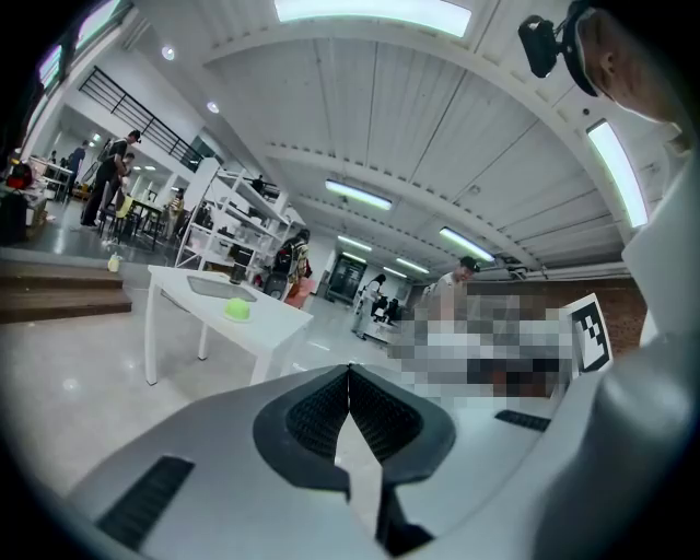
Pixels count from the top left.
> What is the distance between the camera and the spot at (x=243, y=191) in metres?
The spot at (x=243, y=191) sits about 2.34 m away.
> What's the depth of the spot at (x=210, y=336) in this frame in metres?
Somewhere near 1.38 m.
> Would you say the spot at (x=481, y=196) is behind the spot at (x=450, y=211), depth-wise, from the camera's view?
Nope
